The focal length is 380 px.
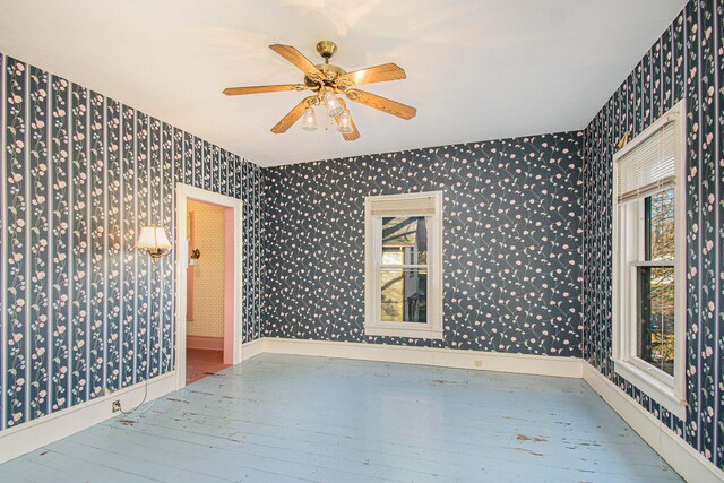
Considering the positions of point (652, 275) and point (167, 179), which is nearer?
point (652, 275)

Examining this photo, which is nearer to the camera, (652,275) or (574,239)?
(652,275)

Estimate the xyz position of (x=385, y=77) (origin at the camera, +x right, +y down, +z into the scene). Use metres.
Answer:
(0.13, -0.95, 2.18)

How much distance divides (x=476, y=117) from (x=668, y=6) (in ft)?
5.48

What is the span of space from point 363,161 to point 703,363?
12.7ft

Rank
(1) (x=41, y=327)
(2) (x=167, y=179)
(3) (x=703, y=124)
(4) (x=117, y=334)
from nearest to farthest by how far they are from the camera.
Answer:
(3) (x=703, y=124) < (1) (x=41, y=327) < (4) (x=117, y=334) < (2) (x=167, y=179)

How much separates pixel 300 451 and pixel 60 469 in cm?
148

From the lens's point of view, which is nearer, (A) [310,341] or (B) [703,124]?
(B) [703,124]

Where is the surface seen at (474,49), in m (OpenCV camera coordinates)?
(0.74, -1.26, 2.46)

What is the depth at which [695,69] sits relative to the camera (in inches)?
80.5

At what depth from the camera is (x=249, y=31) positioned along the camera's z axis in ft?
7.41

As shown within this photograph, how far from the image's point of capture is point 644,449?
256 cm

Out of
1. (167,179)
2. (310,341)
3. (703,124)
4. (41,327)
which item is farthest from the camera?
(310,341)

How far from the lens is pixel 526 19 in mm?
2182

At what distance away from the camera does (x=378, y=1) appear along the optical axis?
6.59 ft

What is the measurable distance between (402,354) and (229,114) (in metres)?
3.37

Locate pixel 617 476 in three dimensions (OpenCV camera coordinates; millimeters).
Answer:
(1533, 1414, 2262)

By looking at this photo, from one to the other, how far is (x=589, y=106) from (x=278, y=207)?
388 cm

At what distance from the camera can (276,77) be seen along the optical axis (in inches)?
111

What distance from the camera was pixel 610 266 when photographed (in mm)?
3309

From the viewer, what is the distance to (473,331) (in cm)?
443

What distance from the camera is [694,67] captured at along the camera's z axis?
6.74 ft

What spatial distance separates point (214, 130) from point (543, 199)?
12.1ft
